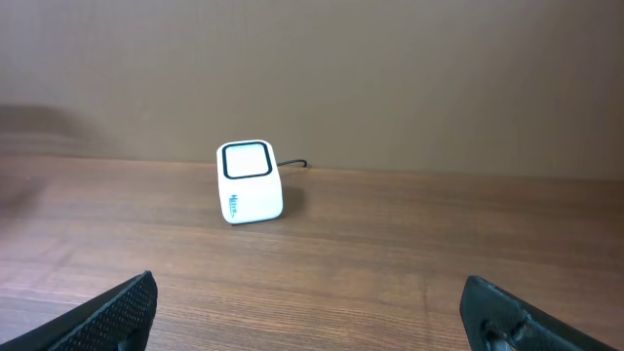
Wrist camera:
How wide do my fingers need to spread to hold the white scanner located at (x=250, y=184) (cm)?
8.8 cm
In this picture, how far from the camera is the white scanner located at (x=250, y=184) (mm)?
463 mm
